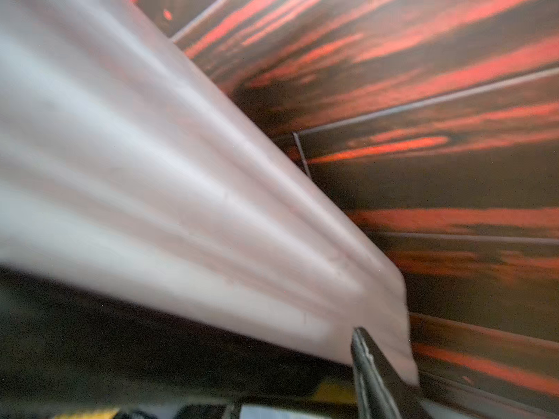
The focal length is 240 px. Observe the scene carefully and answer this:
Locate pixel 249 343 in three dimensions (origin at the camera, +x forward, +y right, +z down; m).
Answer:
(0.092, -0.011, 0.048)

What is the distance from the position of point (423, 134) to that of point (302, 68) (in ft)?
0.341

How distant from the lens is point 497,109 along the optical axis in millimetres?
139

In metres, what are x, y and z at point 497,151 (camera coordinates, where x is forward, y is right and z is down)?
(0.150, 0.145, -0.036)

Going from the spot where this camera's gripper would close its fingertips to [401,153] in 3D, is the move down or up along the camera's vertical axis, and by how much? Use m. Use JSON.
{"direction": "up", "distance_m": 0.092}

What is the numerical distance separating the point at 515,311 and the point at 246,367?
0.823 feet

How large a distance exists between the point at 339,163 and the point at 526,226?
145 millimetres

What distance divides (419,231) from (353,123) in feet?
0.361

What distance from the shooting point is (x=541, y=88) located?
4.92 inches

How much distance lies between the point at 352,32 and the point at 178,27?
16.1 centimetres

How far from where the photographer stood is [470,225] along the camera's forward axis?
0.604ft

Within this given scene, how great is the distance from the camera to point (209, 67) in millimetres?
226

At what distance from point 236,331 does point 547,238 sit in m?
0.223

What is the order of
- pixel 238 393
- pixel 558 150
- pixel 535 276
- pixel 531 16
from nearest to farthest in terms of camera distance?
pixel 238 393, pixel 531 16, pixel 558 150, pixel 535 276

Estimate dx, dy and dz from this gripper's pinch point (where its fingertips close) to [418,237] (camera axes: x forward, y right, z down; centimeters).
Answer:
(11.8, 12.5, -2.5)

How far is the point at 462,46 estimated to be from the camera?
13.2 cm

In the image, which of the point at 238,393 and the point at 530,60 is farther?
the point at 530,60

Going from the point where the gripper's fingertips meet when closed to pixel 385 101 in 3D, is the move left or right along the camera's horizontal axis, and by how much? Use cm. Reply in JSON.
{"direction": "right", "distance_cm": 7.3}

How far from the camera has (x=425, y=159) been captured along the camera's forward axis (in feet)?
0.577

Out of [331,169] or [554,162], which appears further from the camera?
[331,169]

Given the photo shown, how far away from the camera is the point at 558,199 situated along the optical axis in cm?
14.6

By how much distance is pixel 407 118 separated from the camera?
0.549ft

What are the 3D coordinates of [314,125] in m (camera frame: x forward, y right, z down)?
(0.206, 0.031, -0.069)

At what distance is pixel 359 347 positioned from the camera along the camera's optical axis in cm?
8.0

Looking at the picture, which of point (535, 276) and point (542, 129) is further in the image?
point (535, 276)

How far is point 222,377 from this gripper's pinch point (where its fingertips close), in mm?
30

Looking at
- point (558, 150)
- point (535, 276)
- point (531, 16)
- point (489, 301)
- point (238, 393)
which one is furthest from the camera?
point (489, 301)
